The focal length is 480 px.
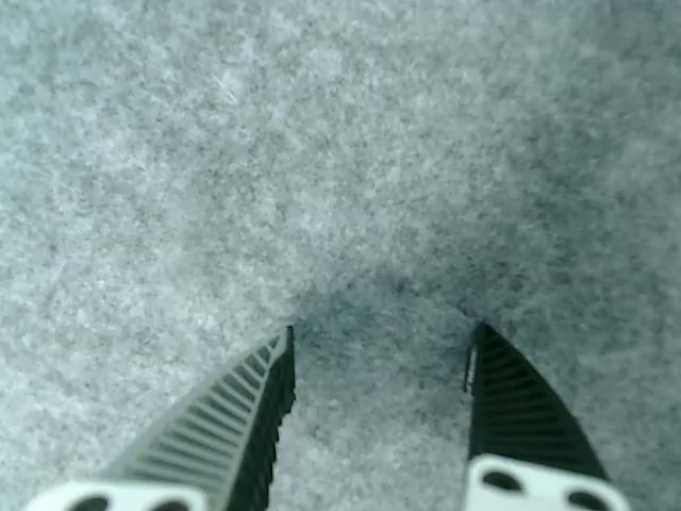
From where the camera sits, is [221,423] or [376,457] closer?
[221,423]

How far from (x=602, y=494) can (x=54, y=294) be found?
125 millimetres

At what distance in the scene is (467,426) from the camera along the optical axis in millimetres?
127

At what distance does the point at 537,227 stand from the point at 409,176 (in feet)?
0.106

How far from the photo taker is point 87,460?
0.137 meters

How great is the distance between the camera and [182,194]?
0.116 metres

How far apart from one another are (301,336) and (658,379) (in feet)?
0.293

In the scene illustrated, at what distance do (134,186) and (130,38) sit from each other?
3.3cm

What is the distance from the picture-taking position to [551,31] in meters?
0.102

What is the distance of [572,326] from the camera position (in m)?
0.118

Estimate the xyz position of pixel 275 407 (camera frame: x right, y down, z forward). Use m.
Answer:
(-0.011, 0.033, 0.102)

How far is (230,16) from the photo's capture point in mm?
105

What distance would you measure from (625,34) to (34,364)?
0.535 feet

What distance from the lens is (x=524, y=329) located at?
4.71 inches

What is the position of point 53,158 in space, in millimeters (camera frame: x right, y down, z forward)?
(-65, -22, 116)

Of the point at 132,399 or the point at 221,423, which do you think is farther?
the point at 132,399

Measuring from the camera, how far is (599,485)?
0.069m

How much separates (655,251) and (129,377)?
0.441ft

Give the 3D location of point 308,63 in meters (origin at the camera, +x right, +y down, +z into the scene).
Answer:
(-0.005, -0.041, 0.107)

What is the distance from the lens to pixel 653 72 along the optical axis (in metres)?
0.103
